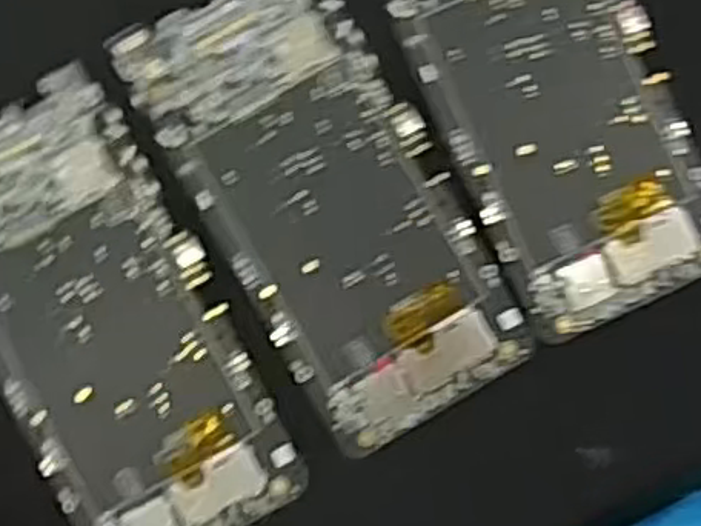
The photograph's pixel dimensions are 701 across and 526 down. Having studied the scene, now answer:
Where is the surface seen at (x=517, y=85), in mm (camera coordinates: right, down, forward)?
(55, -58, 322)

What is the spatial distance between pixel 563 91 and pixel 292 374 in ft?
0.42

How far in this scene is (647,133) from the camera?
0.32 metres

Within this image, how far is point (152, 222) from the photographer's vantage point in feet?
1.06

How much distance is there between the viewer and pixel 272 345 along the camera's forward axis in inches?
12.65

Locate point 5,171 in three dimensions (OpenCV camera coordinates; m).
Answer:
(-0.110, -0.029, 0.321)

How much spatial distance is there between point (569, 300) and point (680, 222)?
0.147 ft

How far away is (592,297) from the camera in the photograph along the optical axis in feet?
1.05

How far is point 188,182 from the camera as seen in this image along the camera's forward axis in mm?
321

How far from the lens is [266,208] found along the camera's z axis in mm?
322

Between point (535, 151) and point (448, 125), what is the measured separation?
1.18 inches

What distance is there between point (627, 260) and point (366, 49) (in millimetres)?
110

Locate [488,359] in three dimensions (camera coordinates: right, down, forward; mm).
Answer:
(45, 31, 321)

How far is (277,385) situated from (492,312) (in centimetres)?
7.4

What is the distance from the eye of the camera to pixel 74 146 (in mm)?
322

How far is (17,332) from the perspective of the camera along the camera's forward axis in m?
0.32

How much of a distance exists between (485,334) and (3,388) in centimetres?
15.5

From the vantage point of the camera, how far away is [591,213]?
0.32 metres
